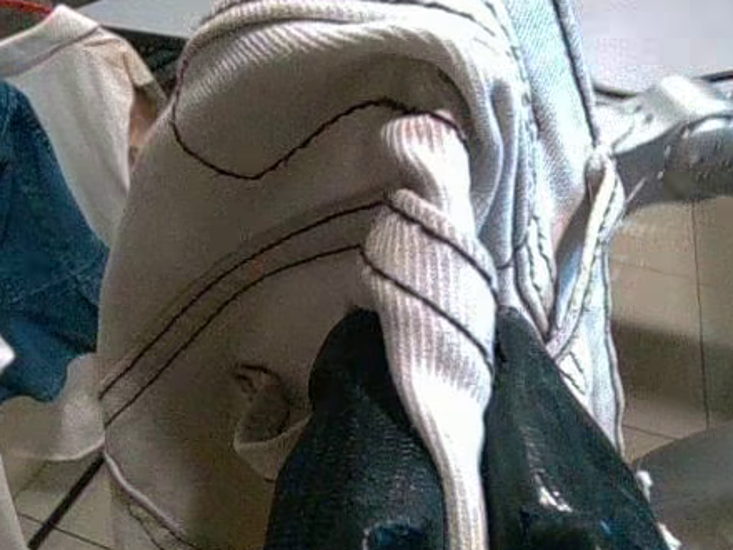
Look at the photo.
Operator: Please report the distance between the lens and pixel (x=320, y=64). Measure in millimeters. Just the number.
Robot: 80
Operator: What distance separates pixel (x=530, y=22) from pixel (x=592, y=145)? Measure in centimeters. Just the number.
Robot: 3
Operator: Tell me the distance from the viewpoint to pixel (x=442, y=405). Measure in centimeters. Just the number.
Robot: 6
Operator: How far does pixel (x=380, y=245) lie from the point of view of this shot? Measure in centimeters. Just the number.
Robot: 7
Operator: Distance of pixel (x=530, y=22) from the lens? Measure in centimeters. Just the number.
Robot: 12
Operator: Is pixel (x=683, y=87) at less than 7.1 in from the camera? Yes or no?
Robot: No
